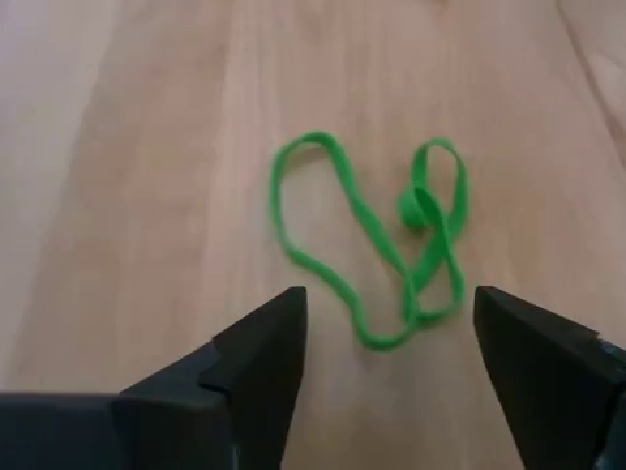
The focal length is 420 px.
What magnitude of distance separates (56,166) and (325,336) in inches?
4.11

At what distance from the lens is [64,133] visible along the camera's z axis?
5.97 inches

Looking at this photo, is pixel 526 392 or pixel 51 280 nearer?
pixel 526 392

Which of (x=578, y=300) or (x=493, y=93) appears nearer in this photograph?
(x=578, y=300)

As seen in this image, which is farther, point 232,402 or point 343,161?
point 343,161

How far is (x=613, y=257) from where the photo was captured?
0.119 m

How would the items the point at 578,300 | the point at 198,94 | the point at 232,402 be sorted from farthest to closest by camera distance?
the point at 198,94
the point at 578,300
the point at 232,402

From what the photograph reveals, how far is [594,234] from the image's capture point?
123mm

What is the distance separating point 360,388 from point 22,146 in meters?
0.135

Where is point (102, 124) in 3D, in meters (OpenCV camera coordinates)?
(-0.072, -0.038, 0.153)

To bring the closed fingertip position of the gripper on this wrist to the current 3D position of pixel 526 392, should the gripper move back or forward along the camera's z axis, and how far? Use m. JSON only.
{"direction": "back", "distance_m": 0.030}

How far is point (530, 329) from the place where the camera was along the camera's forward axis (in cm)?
7.6

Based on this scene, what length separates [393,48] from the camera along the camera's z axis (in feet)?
0.545

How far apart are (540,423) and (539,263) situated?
0.060 meters

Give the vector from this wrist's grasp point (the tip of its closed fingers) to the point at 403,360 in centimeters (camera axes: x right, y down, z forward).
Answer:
(0.3, 1.3, 0.1)

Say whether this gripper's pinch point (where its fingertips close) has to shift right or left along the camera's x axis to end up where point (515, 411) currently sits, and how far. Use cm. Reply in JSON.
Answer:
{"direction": "right", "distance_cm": 2.1}

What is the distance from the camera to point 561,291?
0.115m

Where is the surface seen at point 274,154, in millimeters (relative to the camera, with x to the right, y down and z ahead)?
(-12, -27, 143)

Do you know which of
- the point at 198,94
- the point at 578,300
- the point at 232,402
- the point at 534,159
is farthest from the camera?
the point at 198,94

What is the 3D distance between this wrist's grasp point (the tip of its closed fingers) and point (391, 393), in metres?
0.020

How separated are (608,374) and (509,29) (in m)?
0.159

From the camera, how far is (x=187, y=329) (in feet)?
0.382

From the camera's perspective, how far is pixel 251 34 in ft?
0.568

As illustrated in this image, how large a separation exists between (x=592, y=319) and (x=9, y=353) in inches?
6.18

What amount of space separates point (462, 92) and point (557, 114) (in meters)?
0.036

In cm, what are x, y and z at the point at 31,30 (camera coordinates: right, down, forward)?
(-11.1, -8.1, 17.9)

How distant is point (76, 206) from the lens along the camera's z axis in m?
0.137
